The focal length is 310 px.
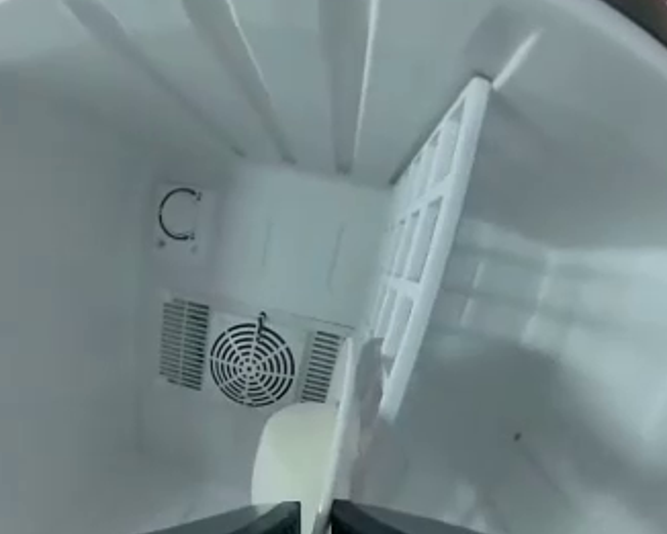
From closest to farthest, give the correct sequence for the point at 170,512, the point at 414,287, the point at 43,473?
the point at 414,287, the point at 43,473, the point at 170,512

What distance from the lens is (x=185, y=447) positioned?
0.278 metres

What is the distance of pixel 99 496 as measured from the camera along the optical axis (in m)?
0.206

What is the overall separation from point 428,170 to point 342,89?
1.88 inches

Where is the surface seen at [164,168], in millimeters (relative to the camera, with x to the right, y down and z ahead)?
(-146, -93, 261)

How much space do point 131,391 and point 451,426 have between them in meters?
0.337

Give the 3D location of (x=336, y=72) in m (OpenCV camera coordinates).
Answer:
(0.002, -0.073, 0.115)

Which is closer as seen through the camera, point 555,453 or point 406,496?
point 555,453

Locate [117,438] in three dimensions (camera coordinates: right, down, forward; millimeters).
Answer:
(-230, 169, 248)

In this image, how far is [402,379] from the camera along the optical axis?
0.354ft

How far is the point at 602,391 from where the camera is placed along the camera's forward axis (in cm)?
16.6

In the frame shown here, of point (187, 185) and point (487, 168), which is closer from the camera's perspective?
point (487, 168)

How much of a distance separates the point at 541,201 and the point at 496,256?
0.092m

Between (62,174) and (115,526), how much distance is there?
0.314 meters

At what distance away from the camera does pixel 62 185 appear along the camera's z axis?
17.4cm

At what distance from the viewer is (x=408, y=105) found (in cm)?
12.6

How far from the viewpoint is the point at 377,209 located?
0.263 metres

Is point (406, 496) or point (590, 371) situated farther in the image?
point (406, 496)

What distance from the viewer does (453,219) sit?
9.2 cm

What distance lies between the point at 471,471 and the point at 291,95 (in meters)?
0.351

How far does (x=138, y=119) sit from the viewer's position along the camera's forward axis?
0.181 m

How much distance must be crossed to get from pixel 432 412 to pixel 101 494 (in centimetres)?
35.5

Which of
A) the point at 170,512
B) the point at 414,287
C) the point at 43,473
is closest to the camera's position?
the point at 414,287
